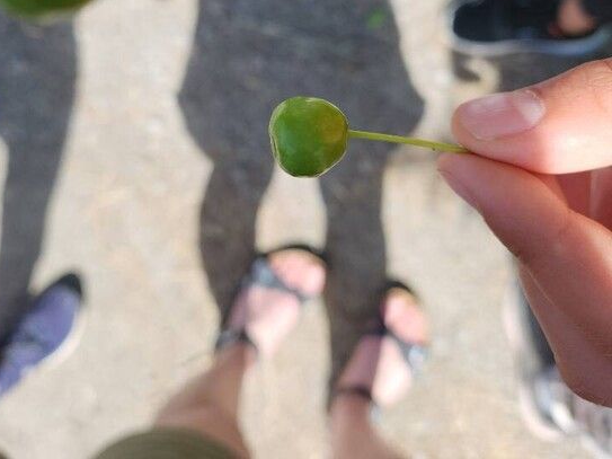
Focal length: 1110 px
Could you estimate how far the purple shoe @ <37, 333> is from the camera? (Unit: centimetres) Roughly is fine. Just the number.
180
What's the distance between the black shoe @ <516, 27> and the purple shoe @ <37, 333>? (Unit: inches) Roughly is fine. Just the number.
36
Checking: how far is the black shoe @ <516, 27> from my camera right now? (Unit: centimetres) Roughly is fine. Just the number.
171
